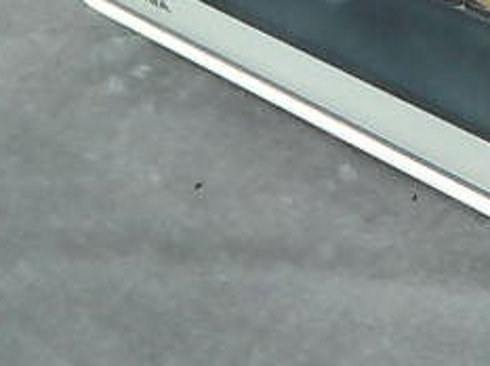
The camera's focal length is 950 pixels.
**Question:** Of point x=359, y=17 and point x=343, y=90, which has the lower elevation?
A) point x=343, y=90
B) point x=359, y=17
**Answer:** B)

